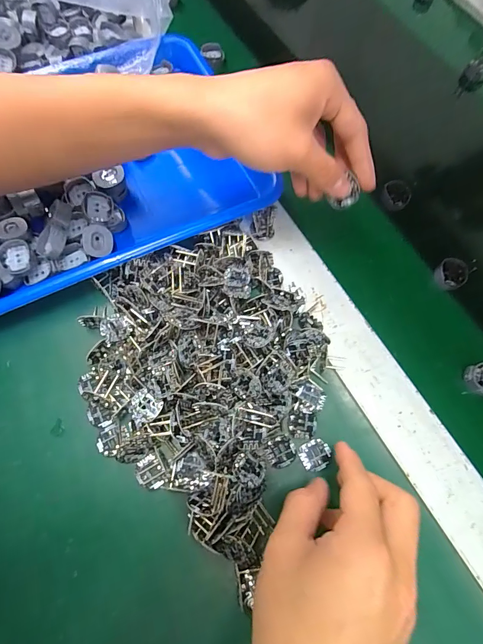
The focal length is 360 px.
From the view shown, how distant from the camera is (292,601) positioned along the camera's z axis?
0.170 m

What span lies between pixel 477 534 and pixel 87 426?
0.990 feet

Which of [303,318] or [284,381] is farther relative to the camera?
[303,318]

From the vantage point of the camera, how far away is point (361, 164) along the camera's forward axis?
26.6cm

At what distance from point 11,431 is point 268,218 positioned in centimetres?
28.2

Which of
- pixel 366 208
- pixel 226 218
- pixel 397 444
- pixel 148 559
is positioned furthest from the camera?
pixel 366 208

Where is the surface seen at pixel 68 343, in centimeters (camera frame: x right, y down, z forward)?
(-14.6, 1.8, 30.5)

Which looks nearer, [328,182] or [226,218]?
[328,182]

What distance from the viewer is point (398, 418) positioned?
0.949 ft

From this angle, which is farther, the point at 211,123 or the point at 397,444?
the point at 397,444

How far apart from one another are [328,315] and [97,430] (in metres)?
0.213

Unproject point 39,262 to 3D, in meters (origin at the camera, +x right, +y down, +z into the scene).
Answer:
(-0.176, -0.052, 0.314)

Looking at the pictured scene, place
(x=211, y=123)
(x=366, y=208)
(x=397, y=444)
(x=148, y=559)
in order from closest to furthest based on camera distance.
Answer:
(x=211, y=123)
(x=148, y=559)
(x=397, y=444)
(x=366, y=208)

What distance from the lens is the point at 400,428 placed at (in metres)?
0.287

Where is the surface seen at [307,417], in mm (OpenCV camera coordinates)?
(52, 75, 286)

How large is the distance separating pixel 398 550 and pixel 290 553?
56 mm

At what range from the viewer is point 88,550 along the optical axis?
0.837 ft

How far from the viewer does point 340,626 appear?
0.521 feet

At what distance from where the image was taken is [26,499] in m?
0.261

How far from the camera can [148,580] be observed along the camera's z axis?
0.250 m

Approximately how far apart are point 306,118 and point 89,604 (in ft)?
1.156

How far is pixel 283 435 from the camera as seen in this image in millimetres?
283

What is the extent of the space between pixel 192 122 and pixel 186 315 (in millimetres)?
135
